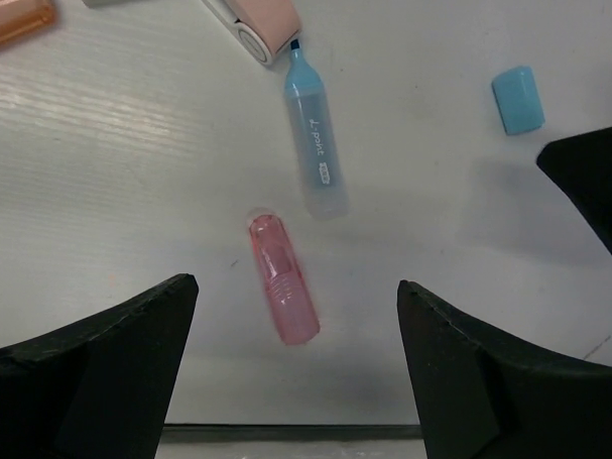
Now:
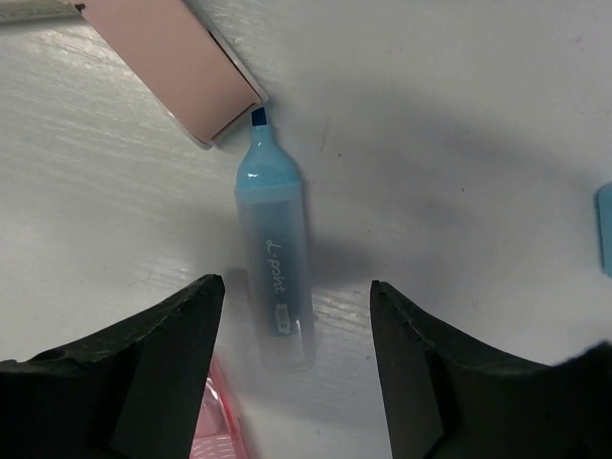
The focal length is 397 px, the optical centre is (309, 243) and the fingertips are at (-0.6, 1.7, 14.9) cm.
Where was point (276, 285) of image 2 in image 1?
[318, 150]
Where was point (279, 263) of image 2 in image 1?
[319, 134]
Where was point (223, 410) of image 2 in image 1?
[288, 254]
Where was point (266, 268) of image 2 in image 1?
[311, 139]
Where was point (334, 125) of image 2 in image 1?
[335, 51]
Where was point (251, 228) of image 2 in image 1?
[298, 114]
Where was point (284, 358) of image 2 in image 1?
[326, 205]
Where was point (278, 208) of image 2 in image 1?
[313, 99]
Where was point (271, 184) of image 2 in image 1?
[307, 83]
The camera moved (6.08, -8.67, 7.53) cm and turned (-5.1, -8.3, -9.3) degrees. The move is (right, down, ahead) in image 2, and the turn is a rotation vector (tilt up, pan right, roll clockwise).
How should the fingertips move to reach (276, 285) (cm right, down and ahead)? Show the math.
Same point in image 1: (318, 150)
Lens distortion: small
Corrected for the turn = (318, 150) rotated by (5.1, 8.3, 9.3) degrees = (396, 118)
Parallax in y = 118 - 285 = -167 px
Pixels from centre = 118 - 243 = -125 px
Depth = (focal length * move down - pixels from centre * move ahead) / parallax = (397 * (-8.67) - (-125) * 7.53) / (-167) = (-3441.99 - (-941.25)) / (-167) = -2500.74 / (-167) = 15.0 cm
Right of the camera = (x - centre x) * depth / focal length = (276 - 309) * 15.0 / 397 = -1.2 cm
Down from the camera = (y - centre y) * depth / focal length = (285 - 243) * 15.0 / 397 = 1.6 cm
Offset = (right, down, depth) - fingertips = (-1.2, 1.6, 15.0) - (-0.6, 1.7, 14.9) = (-0.6, -0.1, 0.1) cm
Between the fingers? yes
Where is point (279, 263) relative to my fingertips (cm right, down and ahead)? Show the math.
Same point in image 1: (319, 134)
Lens distortion: small
Corrected for the turn = (319, 134) rotated by (5.1, 8.3, 9.3) degrees = (400, 101)
Parallax in y = 101 - 263 = -162 px
Pixels from centre = 101 - 243 = -142 px
Depth = (focal length * move down - pixels from centre * move ahead) / parallax = (397 * (-8.67) - (-142) * 7.53) / (-162) = (-3441.99 - (-1069.26)) / (-162) = -2372.73 / (-162) = 14.6 cm
Right of the camera = (x - centre x) * depth / focal length = (279 - 309) * 14.6 / 397 = -1.1 cm
Down from the camera = (y - centre y) * depth / focal length = (263 - 243) * 14.6 / 397 = 0.7 cm
Offset = (right, down, depth) - fingertips = (-1.1, 0.7, 14.6) - (-0.6, 1.7, 14.9) = (-0.5, -1.0, -0.3) cm
Between the fingers? yes
